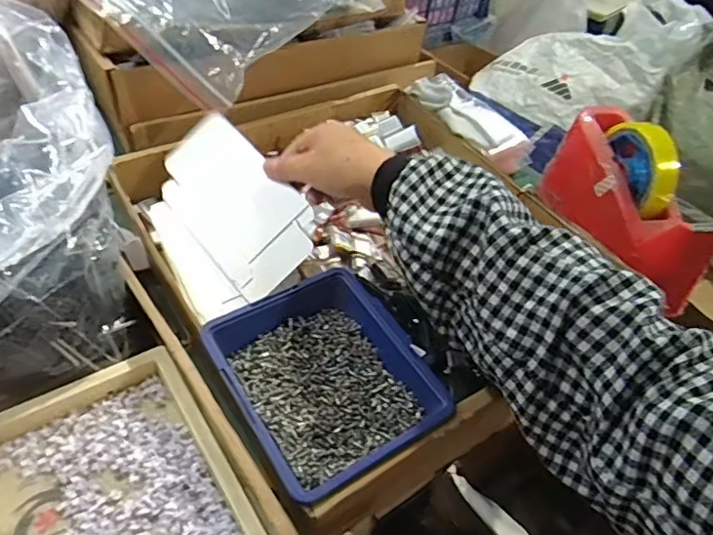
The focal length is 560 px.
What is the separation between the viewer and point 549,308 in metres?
0.316

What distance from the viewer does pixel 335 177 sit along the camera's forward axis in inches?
16.39

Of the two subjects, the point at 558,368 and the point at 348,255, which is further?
the point at 348,255

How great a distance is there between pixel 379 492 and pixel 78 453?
20.0 centimetres

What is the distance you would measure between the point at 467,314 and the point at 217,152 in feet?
0.916

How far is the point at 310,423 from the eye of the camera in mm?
374

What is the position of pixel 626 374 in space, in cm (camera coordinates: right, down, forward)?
(13.8, 5.5, 28.5)

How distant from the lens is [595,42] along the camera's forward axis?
4.273ft

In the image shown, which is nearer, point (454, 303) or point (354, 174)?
point (454, 303)

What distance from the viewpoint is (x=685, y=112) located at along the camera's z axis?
1239mm

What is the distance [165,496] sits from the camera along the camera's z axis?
0.347m

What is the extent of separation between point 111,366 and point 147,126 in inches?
10.56

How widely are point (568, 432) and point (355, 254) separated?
0.240m

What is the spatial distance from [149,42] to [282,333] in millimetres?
295

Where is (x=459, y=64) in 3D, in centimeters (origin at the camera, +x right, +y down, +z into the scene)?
(31.4, -61.6, 169.3)

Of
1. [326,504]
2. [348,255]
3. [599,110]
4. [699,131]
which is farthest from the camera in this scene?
[699,131]

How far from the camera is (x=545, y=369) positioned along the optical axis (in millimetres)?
319

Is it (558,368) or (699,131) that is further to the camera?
(699,131)

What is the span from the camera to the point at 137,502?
34.4 centimetres

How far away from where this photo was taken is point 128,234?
49.5 cm

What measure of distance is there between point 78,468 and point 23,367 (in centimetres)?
7.5

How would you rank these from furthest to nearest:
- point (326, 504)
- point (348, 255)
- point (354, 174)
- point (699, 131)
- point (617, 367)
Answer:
point (699, 131)
point (348, 255)
point (354, 174)
point (326, 504)
point (617, 367)

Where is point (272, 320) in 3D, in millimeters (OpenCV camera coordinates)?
(-62, 39, 410)
